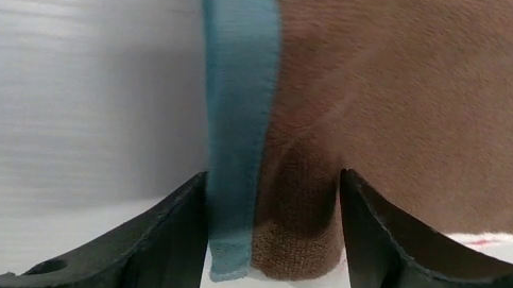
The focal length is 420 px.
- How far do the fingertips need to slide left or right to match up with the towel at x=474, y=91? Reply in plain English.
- Maybe 7 centimeters right.
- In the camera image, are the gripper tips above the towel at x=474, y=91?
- No.
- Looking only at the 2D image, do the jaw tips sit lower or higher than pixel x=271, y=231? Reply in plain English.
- In the 2D image, the jaw tips appear higher than pixel x=271, y=231.
